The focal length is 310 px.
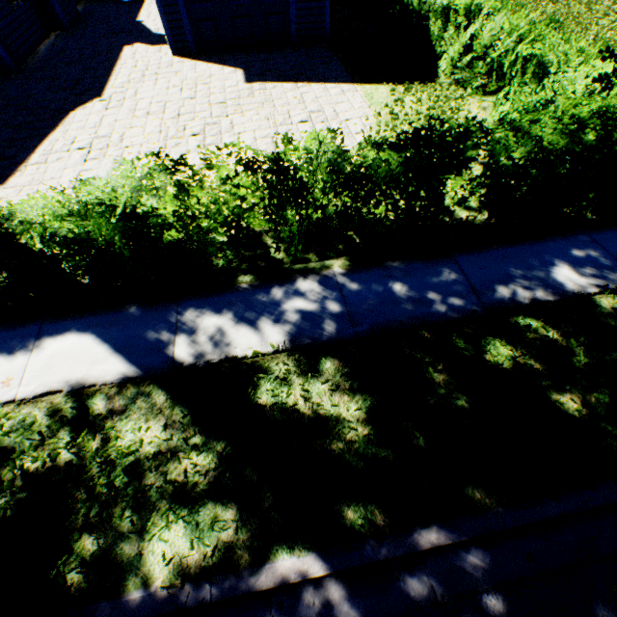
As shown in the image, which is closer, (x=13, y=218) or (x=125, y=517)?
(x=125, y=517)

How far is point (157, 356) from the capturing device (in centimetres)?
378

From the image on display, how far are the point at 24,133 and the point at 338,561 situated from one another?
34.7 feet

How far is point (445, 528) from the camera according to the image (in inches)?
107

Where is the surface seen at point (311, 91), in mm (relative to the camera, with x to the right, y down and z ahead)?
(90, -5825, 8266)

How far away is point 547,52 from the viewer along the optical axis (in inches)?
222

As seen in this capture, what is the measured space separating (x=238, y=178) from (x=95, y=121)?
5878mm

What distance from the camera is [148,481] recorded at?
3.00 meters

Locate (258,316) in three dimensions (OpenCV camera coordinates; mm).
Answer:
(-654, 108, 4066)

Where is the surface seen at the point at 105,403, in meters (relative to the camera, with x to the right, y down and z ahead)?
(-2.27, 1.06, 3.45)

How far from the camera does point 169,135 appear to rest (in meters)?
7.10

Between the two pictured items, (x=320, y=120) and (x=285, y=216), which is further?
(x=320, y=120)

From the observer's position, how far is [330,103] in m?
7.80

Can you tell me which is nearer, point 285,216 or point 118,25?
point 285,216

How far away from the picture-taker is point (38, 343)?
12.9ft

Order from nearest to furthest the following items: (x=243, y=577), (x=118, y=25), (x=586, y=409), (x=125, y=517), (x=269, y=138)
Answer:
1. (x=243, y=577)
2. (x=125, y=517)
3. (x=586, y=409)
4. (x=269, y=138)
5. (x=118, y=25)

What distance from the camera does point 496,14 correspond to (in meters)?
6.53

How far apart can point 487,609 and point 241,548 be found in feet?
6.81

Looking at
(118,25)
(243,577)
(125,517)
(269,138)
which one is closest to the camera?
(243,577)

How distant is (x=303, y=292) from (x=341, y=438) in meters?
1.95

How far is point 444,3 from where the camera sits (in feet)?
25.9

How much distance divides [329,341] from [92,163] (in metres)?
6.52

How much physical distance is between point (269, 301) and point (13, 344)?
3.28 meters
